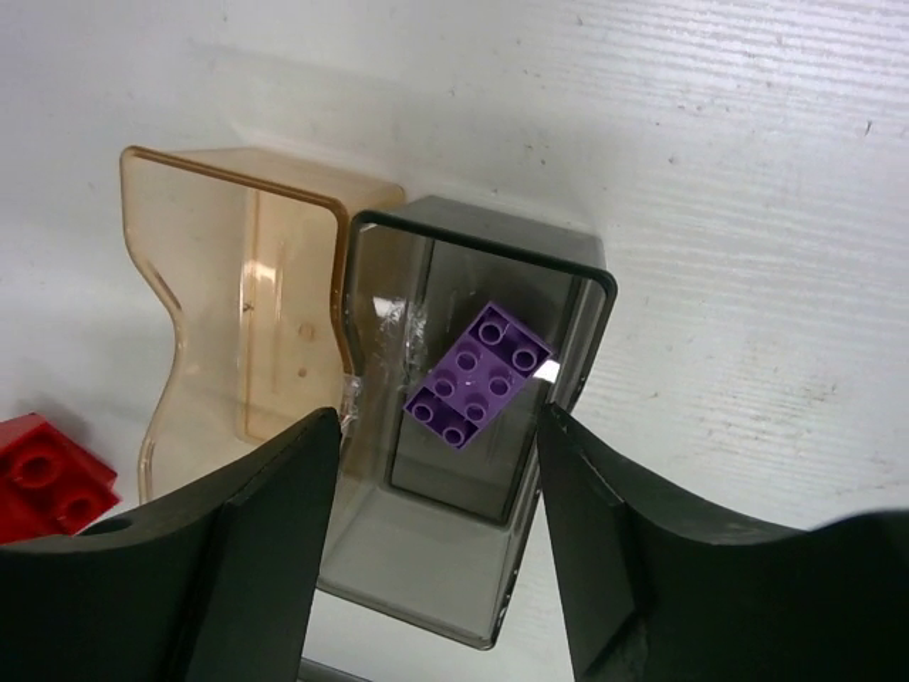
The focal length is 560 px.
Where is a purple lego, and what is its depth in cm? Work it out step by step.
Pixel: (482, 377)
Edges: (446, 353), (506, 403)
Size in the image = sqrt((506 - 446)^2 + (403 - 353)^2) = 78 px
Real size ≈ 3.1 cm
Distance = focal length * real size / size in the image = 560 * 3.1 / 78 = 22.3 cm
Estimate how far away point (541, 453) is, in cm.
14.1
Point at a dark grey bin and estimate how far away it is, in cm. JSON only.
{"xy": [426, 569], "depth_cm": 24.7}
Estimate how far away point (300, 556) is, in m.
0.111
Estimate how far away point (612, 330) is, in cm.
22.3
